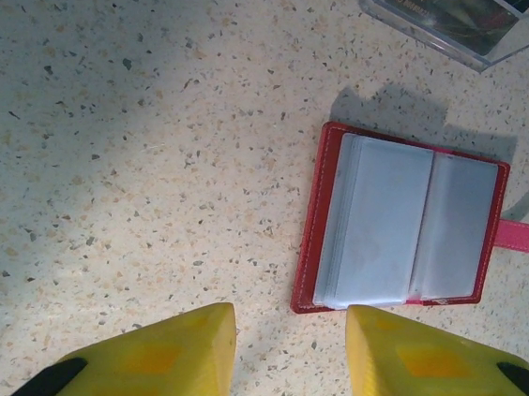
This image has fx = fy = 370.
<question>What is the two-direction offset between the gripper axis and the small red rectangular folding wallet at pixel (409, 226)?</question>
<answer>6.9 centimeters to the right; 4.3 centimeters down</answer>
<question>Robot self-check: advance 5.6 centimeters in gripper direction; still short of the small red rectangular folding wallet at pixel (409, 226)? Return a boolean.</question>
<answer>true</answer>
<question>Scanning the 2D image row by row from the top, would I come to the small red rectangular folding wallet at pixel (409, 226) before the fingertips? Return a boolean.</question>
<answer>true</answer>
